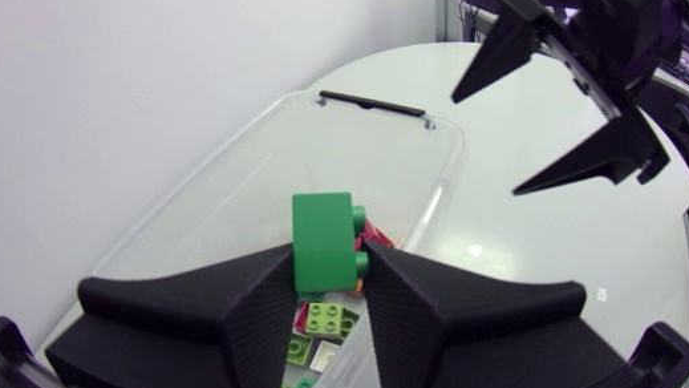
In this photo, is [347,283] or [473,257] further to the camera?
[473,257]

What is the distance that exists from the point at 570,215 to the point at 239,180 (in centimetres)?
43.5

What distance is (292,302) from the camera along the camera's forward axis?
0.298 feet

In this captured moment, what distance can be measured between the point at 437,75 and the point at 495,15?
72.3 cm

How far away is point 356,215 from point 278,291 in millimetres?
41

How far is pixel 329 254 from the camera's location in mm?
92

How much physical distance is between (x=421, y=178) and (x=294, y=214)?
0.203 m

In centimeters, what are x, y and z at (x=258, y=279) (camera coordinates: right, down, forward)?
(-1.8, 1.9, 6.1)

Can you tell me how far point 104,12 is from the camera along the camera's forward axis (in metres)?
0.264

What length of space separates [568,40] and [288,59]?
0.584 m

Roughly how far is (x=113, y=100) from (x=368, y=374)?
19.30 inches

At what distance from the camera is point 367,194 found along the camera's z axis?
33.7 cm

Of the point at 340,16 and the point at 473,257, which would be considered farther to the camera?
the point at 340,16

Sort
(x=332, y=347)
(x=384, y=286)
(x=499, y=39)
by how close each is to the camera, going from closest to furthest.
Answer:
(x=384, y=286) < (x=499, y=39) < (x=332, y=347)

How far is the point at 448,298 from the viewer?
48 millimetres

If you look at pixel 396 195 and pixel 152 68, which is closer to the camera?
pixel 396 195

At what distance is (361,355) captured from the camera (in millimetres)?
131

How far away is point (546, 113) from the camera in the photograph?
0.511m

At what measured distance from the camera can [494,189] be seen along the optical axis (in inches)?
15.89

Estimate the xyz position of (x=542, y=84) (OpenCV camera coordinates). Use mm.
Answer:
(492, -256, 589)

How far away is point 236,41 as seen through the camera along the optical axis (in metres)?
0.485

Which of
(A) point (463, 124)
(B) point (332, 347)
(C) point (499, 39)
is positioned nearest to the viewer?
(C) point (499, 39)

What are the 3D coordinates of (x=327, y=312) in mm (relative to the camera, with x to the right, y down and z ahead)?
(-15, 113, 271)
